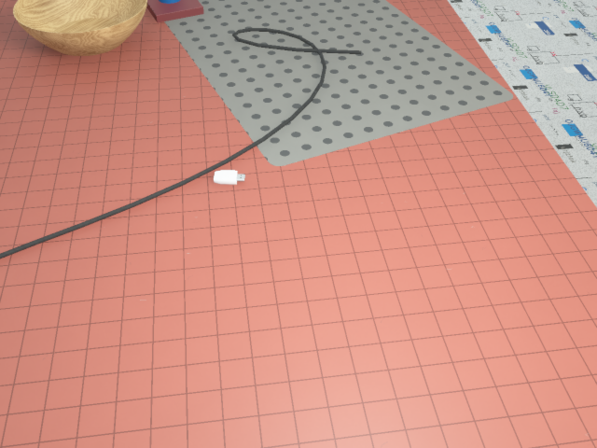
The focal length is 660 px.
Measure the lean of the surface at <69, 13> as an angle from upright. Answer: 44 degrees
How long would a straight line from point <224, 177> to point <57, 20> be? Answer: 36.2 centimeters
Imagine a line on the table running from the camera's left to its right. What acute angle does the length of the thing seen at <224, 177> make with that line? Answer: 2 degrees
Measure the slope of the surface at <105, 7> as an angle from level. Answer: 47 degrees
